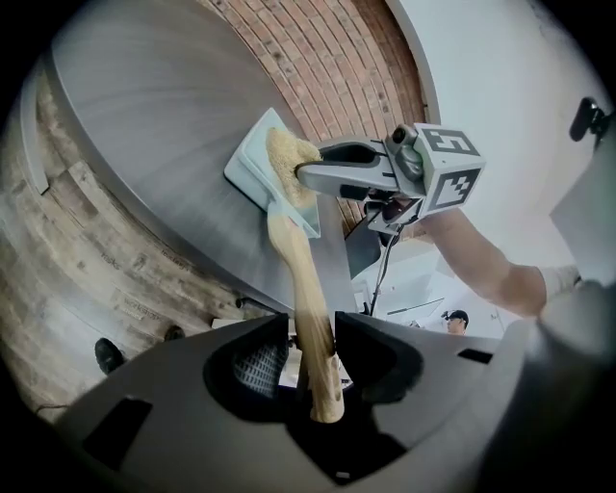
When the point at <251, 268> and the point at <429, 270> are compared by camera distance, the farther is the point at <429, 270>.
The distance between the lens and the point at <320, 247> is 13.1 in.
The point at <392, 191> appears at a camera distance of 4.9 in.
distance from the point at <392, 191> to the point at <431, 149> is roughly 2.2 in
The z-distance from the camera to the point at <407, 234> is 45.2 in.
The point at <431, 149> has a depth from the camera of 3.7 in.
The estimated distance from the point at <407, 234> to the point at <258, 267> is 53.7 in.
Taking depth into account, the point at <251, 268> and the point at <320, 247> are 8.6 in apart.
